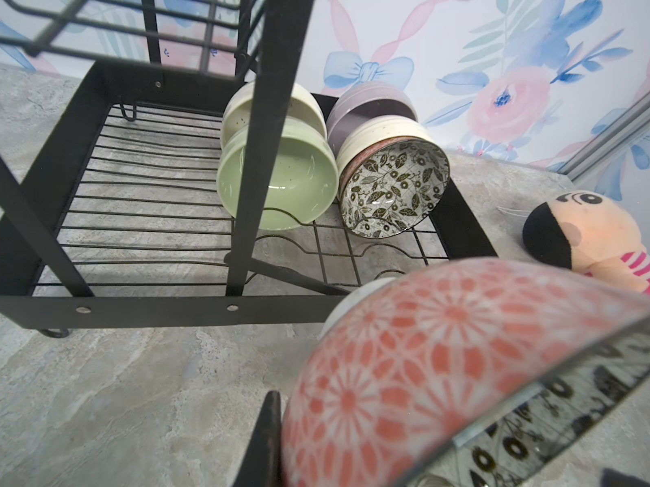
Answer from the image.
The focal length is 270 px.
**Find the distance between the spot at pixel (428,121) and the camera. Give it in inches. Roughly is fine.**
21 in

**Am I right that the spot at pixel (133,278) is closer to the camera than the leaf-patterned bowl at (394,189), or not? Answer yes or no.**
Yes

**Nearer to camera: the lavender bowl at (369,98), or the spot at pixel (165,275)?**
The spot at pixel (165,275)

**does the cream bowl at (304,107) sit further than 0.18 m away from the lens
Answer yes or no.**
Yes

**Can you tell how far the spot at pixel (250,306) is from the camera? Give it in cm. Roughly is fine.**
19 cm

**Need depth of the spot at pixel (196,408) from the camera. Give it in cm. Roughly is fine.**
20 cm

